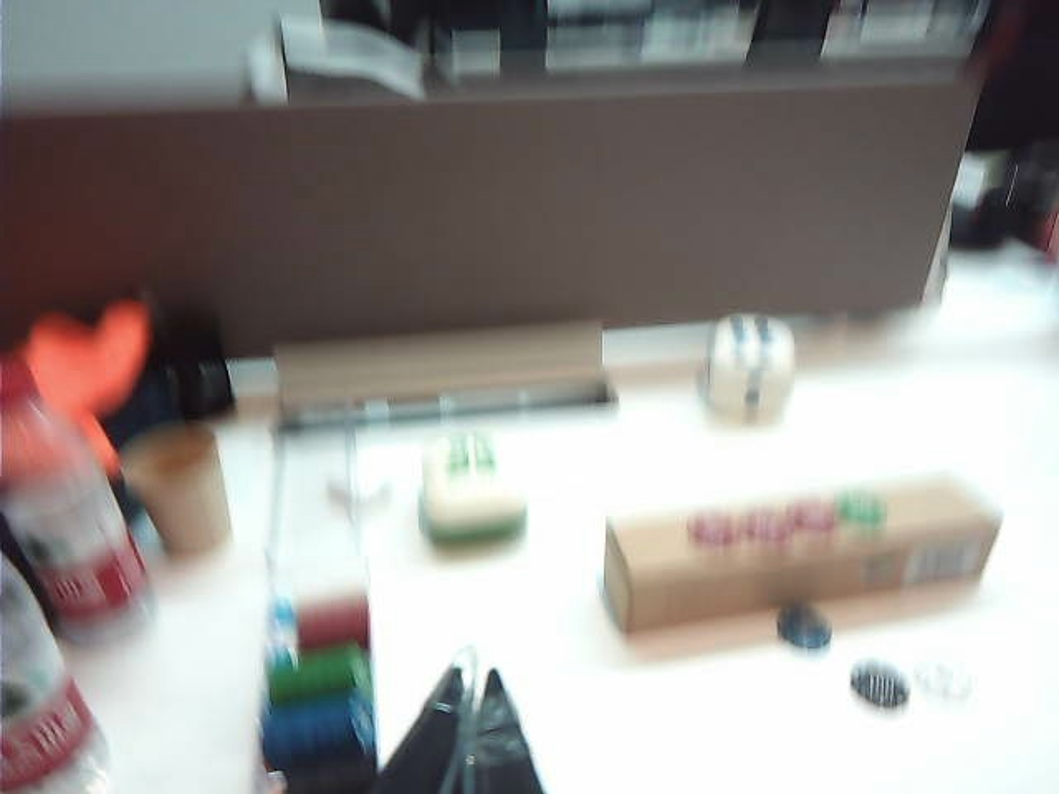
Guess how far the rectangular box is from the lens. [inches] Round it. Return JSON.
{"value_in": 21}

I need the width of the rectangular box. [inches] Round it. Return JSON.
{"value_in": 3}

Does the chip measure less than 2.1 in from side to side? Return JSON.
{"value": true}

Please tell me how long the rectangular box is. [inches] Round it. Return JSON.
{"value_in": 12}

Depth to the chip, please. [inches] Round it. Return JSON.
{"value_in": 22}

